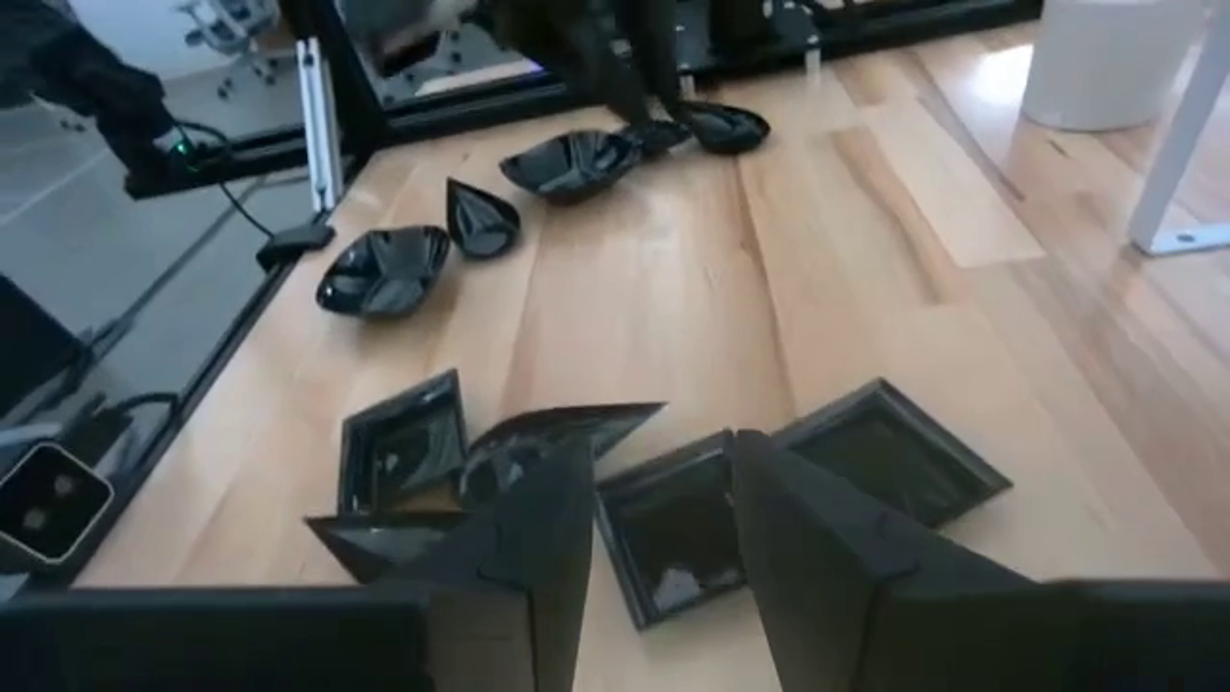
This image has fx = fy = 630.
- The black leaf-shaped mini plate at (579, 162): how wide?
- ~86 millimetres
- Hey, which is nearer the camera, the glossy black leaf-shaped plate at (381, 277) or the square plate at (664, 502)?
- the square plate
